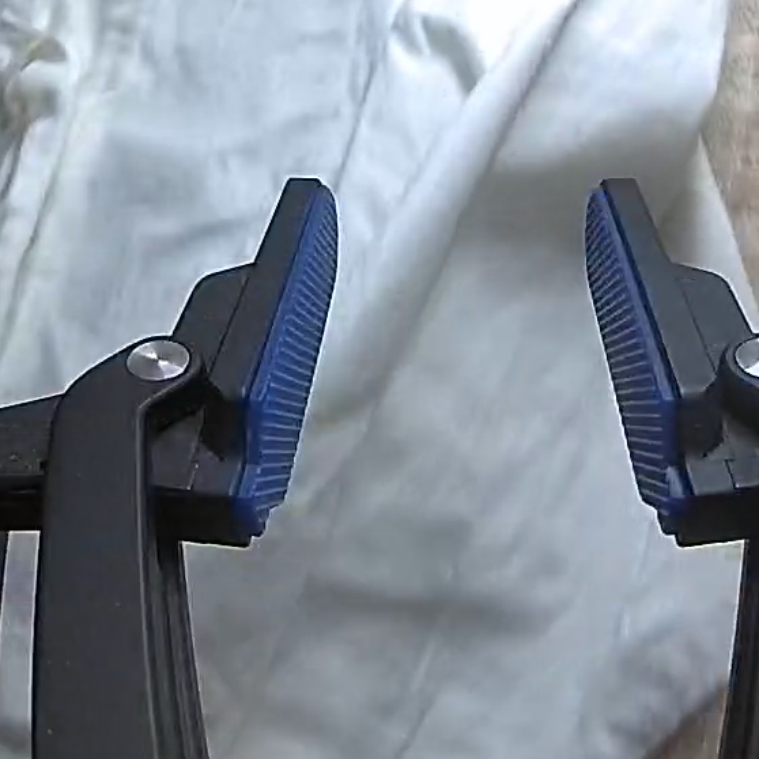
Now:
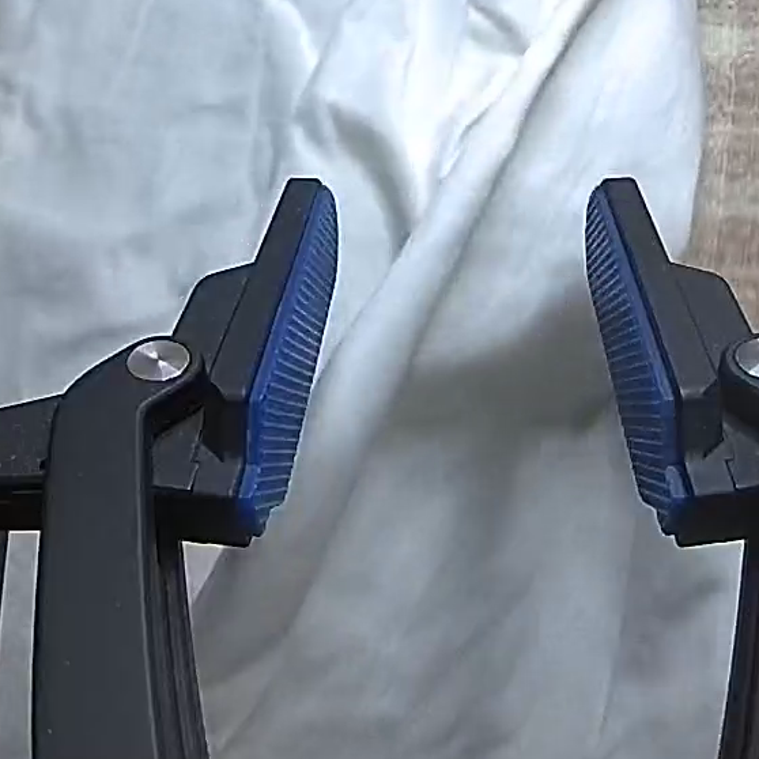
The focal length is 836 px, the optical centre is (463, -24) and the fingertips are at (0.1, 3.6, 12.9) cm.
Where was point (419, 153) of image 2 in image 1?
[495, 47]
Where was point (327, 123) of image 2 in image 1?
[418, 31]
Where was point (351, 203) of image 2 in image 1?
[434, 92]
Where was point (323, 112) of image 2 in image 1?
[415, 22]
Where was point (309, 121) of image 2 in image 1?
[404, 31]
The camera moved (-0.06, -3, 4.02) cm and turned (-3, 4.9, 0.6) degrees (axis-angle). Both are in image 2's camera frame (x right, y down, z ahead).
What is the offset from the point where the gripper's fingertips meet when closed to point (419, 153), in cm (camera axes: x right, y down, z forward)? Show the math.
Match in image 1: (495, 47)
Lens distortion: small
Corrected for the turn = (495, 47) rotated by (3, -4.9, -0.6) degrees = (424, 3)
Shift in y = 3 − 153 = -150 px
Pixels from centre = 3 − (-24) = 27 px
Depth = (focal length × move down − pixels from centre × move ahead) ÷ shift = (836 × (-3) − 27 × 4.02) ÷ (-150) = (-2508 − 108.54) ÷ (-150) = -2616.54 ÷ (-150) = 17.4 cm
Right of the camera = (x − centre x) × depth ÷ focal length = (419 − 463) × 17.4 ÷ 836 = -0.9 cm
Down from the camera = (y − centre y) × depth ÷ focal length = (153 − (-24)) × 17.4 ÷ 836 = 3.7 cm
Offset = (right, down, depth) − fingertips = (-0.9, 3.7, 17.4) − (0.1, 3.6, 12.9) = (-1.0, 0.1, 4.5) cm
Between the fingers? no
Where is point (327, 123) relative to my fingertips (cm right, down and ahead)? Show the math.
Match in image 1: (418, 31)
Lens distortion: small
Corrected for the turn = (418, 31) rotated by (3, -4.9, -0.6) degrees = (346, -12)
Shift in y = -12 − 123 = -135 px
Pixels from centre = -12 − (-24) = 12 px
Depth = (focal length × move down − pixels from centre × move ahead) ÷ shift = (836 × (-3) − 12 × 4.02) ÷ (-135) = (-2508 − 48.24) ÷ (-135) = -2556.24 ÷ (-135) = 18.9 cm
Right of the camera = (x − centre x) × depth ÷ focal length = (327 − 463) × 18.9 ÷ 836 = -3.1 cm
Down from the camera = (y − centre y) × depth ÷ focal length = (123 − (-24)) × 18.9 ÷ 836 = 3.3 cm
Offset = (right, down, depth) − fingertips = (-3.1, 3.3, 18.9) − (0.1, 3.6, 12.9) = (-3.2, -0.3, 6.0) cm
Between the fingers? no
